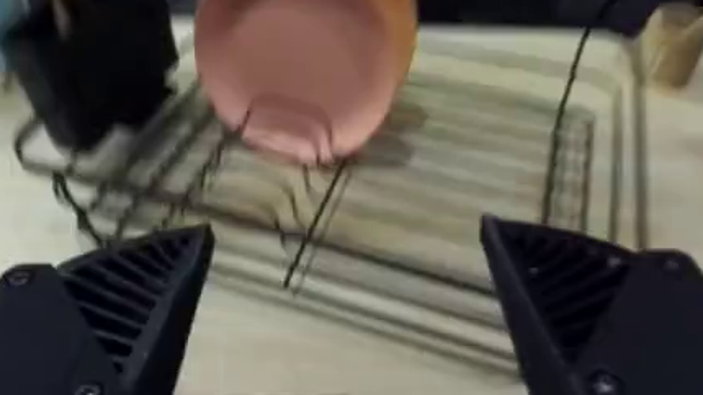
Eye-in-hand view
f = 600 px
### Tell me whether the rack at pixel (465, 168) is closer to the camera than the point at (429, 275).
no

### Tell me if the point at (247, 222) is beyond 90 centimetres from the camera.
no

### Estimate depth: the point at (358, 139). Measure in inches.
19.3 inches

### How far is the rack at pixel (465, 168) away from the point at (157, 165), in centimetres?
26.8 centimetres

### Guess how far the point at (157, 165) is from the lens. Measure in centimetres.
51.8 centimetres

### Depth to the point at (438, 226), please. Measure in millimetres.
476 millimetres

